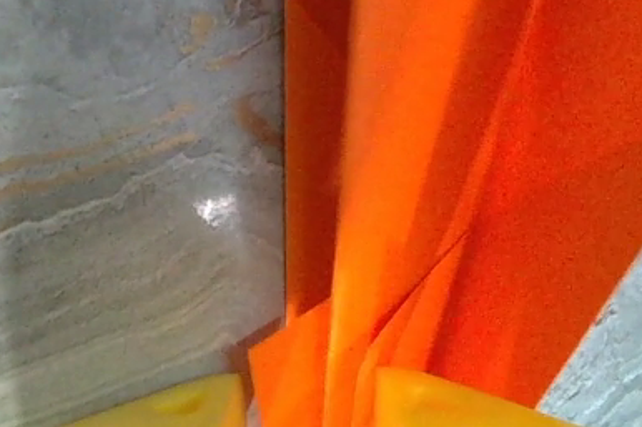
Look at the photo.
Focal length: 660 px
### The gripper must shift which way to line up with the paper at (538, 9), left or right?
Right.

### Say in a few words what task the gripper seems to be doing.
grasping folded orange paper

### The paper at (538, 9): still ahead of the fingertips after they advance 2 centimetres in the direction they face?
Yes.

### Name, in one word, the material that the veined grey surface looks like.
stone

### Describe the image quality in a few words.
grainy and slightly blurry

